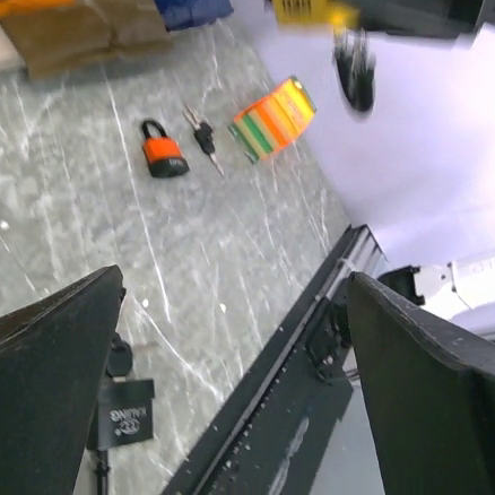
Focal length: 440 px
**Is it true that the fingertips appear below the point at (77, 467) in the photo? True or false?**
false

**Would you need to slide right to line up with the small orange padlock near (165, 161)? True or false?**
false

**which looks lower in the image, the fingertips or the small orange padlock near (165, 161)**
the fingertips

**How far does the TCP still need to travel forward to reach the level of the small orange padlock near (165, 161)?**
28.0 cm

